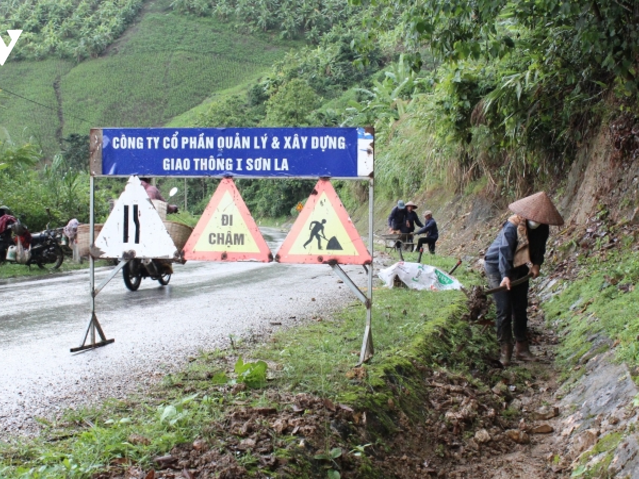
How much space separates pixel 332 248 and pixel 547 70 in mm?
7918

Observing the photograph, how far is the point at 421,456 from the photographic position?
484cm

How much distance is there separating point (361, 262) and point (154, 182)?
18.1ft

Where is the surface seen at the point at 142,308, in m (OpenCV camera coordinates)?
(-2.40, 0.95, 9.27)

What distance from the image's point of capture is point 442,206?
23.1 meters

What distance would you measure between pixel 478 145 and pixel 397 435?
12286 millimetres

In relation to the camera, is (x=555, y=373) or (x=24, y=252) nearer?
(x=555, y=373)

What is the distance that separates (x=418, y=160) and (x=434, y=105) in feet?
14.9

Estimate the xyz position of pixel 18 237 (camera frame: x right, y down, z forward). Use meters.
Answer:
(-6.80, -0.04, 15.37)

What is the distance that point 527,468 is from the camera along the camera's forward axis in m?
4.96

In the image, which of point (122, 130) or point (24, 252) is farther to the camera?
point (24, 252)

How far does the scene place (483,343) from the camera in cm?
783

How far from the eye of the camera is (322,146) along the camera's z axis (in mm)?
5668

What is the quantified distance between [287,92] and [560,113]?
42897 millimetres

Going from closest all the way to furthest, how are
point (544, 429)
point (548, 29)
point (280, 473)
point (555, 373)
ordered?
point (280, 473) → point (544, 429) → point (555, 373) → point (548, 29)

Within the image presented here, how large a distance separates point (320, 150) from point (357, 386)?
6.40 ft

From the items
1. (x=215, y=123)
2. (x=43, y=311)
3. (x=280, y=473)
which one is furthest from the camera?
(x=215, y=123)

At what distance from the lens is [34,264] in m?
16.8

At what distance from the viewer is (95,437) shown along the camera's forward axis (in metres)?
3.70

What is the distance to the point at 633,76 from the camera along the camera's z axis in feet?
32.7

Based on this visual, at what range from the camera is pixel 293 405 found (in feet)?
14.4

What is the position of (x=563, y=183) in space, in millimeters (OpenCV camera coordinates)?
(5089, -1160, 14279)

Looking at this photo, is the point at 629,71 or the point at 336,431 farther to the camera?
the point at 629,71
